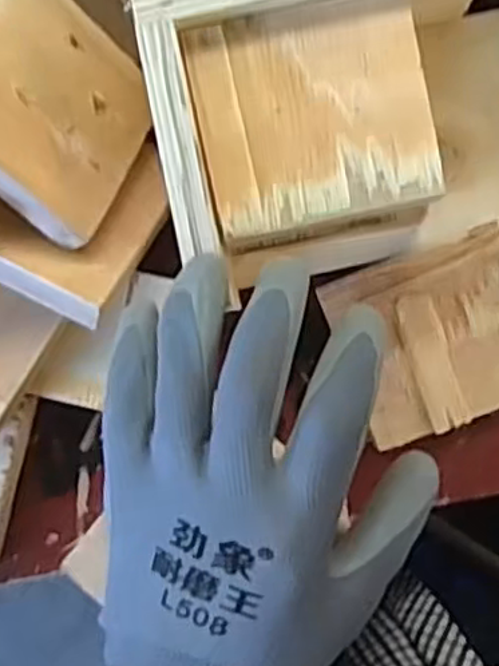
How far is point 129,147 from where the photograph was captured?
0.37 m

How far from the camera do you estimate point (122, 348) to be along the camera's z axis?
0.32m

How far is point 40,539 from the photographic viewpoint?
42.0 centimetres

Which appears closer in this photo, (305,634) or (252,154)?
(305,634)

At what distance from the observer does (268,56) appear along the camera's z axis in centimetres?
33.0

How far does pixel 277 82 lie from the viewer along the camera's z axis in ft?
1.08

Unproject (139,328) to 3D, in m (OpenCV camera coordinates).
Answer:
(-0.042, -0.002, 0.321)

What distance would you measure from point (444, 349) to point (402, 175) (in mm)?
99

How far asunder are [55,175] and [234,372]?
0.12 meters

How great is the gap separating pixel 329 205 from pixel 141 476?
0.13 meters

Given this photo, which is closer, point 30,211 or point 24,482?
point 30,211

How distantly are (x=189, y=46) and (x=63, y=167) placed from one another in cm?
7.1

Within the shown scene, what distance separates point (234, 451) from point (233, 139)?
4.92 inches

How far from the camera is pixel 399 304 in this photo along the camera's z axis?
15.30 inches

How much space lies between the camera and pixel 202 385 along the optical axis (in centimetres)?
29.7

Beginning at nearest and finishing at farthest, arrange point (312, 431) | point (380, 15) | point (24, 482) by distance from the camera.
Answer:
point (312, 431)
point (380, 15)
point (24, 482)

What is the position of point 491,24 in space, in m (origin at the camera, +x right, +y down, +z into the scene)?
(0.115, -0.146, 0.395)

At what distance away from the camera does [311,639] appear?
0.30m

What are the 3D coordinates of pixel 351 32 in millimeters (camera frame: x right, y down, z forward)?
(40, -118, 329)

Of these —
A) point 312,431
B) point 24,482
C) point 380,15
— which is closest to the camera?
point 312,431

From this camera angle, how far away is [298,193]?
0.33 meters

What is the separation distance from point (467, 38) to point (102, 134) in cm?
17.8

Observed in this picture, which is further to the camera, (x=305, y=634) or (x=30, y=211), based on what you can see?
(x=30, y=211)
